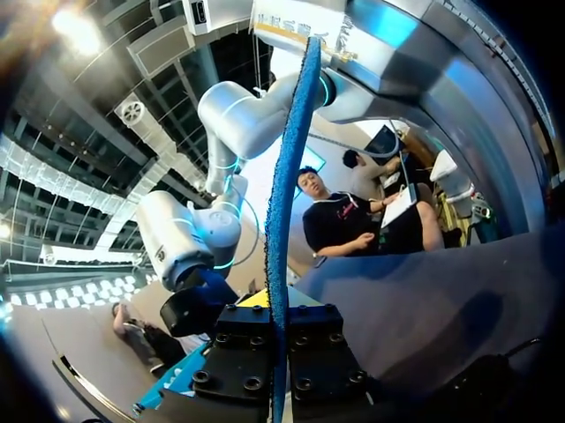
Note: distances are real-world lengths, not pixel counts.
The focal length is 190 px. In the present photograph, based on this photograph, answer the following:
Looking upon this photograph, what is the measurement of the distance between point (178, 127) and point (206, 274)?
5.668 metres

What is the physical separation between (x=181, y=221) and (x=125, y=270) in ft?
25.234

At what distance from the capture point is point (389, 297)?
271mm

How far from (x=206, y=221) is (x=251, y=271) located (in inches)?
80.15

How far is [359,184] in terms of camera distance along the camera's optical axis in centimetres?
180.0

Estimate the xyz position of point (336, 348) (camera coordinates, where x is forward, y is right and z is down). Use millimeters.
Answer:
(59, 23, 54)

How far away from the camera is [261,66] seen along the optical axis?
413.2cm

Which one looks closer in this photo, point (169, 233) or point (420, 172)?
point (169, 233)

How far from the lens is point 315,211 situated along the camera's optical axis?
1320 mm

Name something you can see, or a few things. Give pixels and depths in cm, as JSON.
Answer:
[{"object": "insole", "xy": [284, 203], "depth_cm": 6.8}]

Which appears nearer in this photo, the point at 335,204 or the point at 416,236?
the point at 416,236

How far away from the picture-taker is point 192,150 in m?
5.016

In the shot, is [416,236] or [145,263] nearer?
[416,236]

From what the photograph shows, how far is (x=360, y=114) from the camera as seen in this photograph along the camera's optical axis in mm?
400

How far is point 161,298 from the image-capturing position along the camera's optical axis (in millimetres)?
2074

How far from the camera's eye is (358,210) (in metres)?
1.234

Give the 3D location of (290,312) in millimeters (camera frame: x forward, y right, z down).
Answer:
(80, 4, 46)

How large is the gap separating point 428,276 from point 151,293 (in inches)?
115.27
